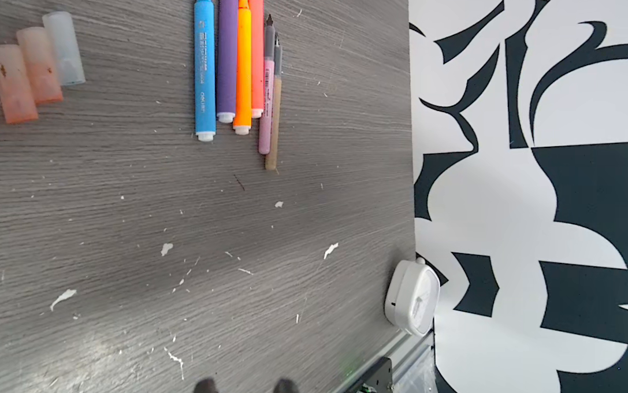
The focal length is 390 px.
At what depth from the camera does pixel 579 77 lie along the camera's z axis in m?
0.639

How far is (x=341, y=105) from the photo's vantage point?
48.8cm

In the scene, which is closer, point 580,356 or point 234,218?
point 234,218

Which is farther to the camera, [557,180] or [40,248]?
[557,180]

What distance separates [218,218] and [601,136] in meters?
0.580

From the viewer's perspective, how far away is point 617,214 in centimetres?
63.1

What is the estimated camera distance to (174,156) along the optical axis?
10.69 inches

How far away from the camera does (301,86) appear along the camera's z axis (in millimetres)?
414

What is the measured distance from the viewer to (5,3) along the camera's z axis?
175mm

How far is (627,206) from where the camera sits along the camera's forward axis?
627 mm

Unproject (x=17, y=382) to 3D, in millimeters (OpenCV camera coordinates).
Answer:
(-159, 94, 184)

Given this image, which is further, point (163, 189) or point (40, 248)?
point (163, 189)

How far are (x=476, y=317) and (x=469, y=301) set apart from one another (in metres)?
0.027

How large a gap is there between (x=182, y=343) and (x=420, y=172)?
22.78 inches

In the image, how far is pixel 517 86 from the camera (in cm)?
67.6

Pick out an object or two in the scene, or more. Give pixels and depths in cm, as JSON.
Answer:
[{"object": "white timer", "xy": [413, 296], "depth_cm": 57.7}]

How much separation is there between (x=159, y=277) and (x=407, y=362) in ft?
1.658

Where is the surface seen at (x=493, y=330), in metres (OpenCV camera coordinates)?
(0.288, 0.209, 0.726)
